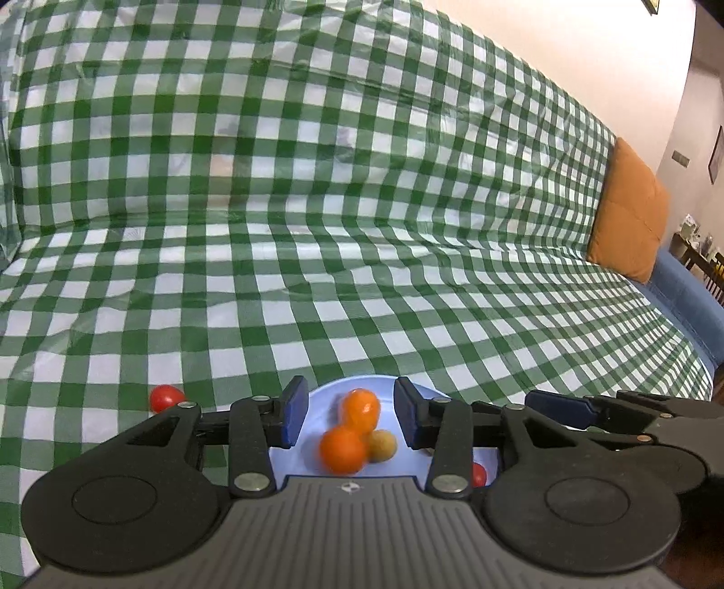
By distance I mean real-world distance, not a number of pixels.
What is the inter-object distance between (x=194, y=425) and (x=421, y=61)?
0.609 m

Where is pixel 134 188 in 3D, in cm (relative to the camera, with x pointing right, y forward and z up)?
(-30.8, 38.3, 16.1)

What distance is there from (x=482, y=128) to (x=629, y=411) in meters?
0.600

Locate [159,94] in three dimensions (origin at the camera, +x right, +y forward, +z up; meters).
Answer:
(-0.258, 0.331, 0.277)

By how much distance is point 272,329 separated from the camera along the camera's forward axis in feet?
1.139

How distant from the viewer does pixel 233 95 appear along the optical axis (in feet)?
1.245

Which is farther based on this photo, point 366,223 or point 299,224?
point 366,223

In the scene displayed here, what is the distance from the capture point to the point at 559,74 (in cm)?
62.7

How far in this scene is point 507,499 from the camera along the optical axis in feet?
0.168

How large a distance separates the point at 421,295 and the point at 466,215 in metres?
0.283

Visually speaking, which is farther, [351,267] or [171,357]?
[351,267]

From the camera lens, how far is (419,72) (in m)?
0.471

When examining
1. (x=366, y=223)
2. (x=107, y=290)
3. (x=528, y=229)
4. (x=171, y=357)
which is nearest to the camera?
(x=171, y=357)

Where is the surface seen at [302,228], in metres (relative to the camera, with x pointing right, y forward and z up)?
(-0.078, 0.514, 0.115)

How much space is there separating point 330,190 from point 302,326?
26.2cm

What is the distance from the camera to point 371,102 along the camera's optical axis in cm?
47.3

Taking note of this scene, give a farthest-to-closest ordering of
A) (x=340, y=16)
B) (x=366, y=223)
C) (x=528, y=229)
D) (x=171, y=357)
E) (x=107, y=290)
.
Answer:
(x=528, y=229)
(x=366, y=223)
(x=340, y=16)
(x=107, y=290)
(x=171, y=357)

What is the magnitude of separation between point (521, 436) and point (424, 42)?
0.616 metres

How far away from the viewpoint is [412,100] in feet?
1.623

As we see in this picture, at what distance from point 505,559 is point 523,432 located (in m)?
0.043

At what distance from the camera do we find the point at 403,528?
0.048 metres

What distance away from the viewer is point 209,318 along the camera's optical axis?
330 mm

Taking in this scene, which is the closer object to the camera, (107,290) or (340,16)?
(107,290)
